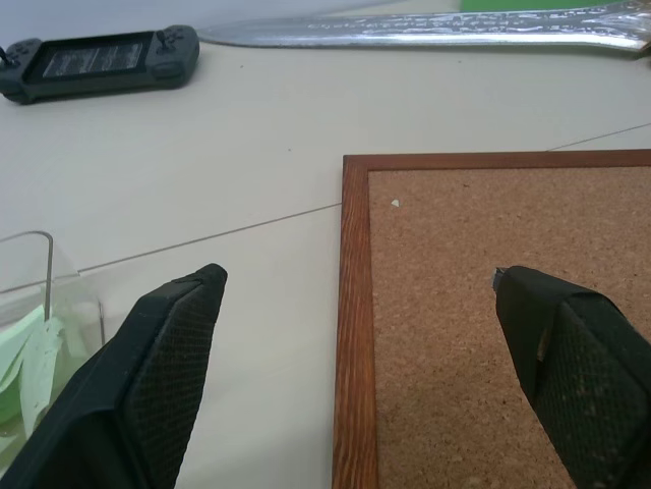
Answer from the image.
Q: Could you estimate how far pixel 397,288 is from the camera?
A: Roughly 21 cm.
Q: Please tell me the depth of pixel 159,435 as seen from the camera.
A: Depth: 6 cm.
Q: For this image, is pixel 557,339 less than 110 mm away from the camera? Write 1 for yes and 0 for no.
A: 1
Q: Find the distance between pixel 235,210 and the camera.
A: Depth: 28 cm.
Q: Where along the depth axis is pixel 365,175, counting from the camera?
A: It's roughly 28 cm from the lens.
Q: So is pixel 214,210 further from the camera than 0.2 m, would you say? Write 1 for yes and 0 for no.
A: 1
